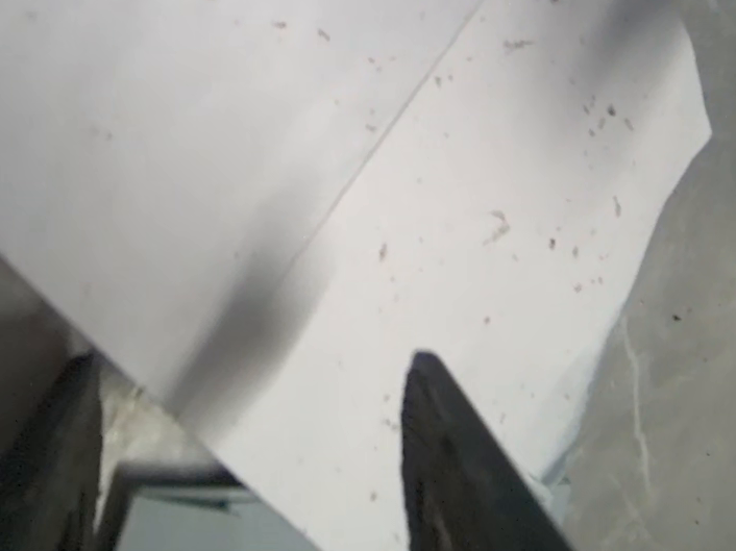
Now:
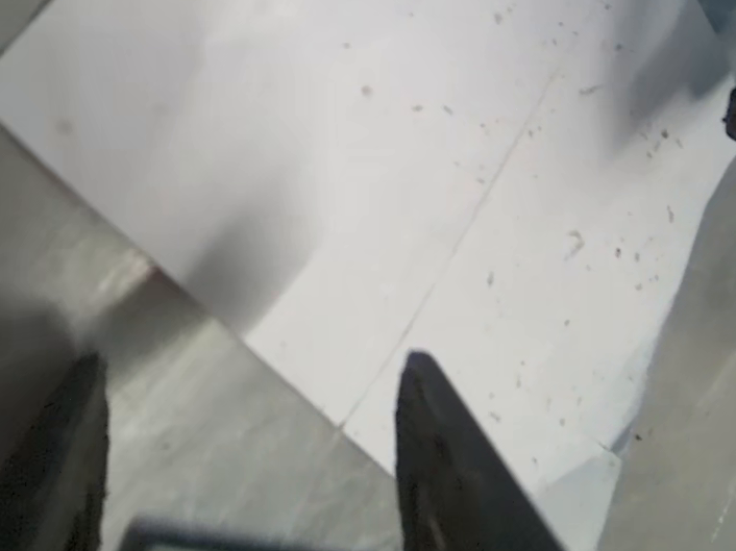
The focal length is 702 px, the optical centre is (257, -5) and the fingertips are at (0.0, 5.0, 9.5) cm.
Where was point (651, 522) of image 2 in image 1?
[701, 399]
